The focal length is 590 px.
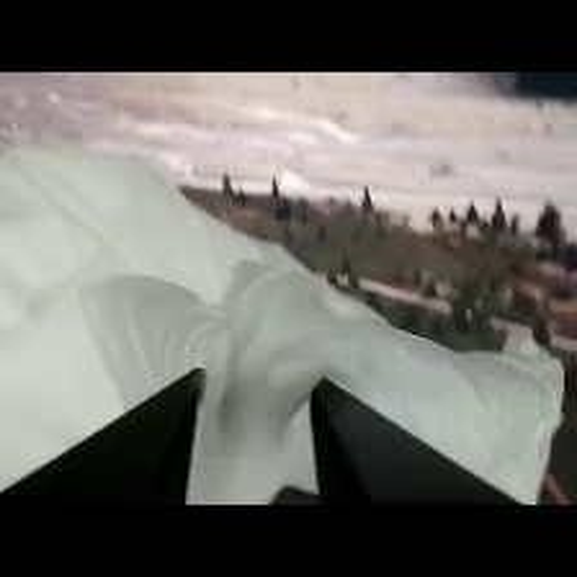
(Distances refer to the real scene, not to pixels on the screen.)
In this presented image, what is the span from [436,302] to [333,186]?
0.097 metres

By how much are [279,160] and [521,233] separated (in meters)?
0.150

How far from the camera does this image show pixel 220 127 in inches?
14.61

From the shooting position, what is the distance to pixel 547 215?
342 millimetres

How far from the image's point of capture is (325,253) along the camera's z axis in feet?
1.224

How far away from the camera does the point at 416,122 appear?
347 millimetres

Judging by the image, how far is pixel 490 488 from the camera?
0.144 metres

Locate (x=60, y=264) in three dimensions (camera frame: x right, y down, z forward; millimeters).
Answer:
(-127, -36, 395)

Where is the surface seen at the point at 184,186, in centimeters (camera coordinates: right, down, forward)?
(-4.3, -8.5, 38.5)

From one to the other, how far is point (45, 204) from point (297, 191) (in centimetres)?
16.5

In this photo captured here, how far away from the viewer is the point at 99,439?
183 mm

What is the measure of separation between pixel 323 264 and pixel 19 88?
9.03 inches

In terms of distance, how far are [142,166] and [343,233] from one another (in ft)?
0.451

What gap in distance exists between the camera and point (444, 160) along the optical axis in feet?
1.144

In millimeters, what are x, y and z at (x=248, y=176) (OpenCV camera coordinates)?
(-1, -89, 374)

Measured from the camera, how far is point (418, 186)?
35.5 centimetres

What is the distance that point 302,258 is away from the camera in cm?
37.6
